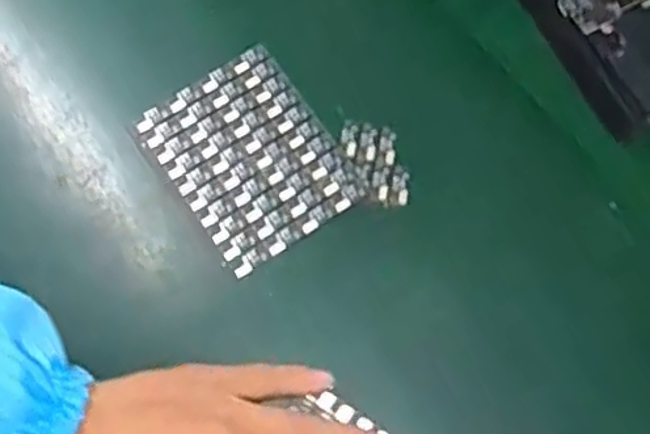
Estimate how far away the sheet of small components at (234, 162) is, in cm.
40.8
